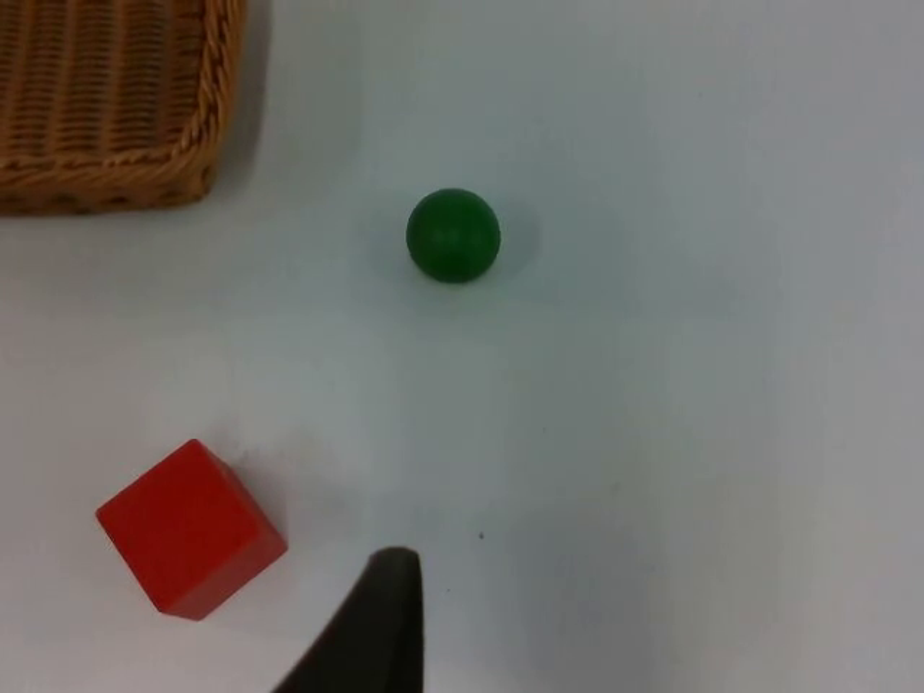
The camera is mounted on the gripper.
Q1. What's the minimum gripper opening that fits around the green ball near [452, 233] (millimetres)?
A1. roughly 43 millimetres

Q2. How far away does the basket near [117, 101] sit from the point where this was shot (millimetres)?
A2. roughly 442 millimetres

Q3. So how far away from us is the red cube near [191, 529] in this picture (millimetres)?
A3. roughly 339 millimetres

